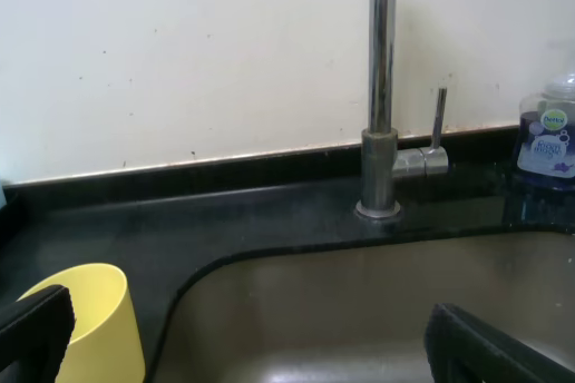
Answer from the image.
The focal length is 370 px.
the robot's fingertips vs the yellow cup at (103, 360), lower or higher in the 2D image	Higher
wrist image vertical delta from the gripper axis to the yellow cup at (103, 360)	Down by 116 millimeters
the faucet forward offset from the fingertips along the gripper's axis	287 millimeters
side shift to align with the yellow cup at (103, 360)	Left by 88 millimeters
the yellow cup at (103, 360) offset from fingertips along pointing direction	69 millimeters
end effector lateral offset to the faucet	Right by 145 millimeters
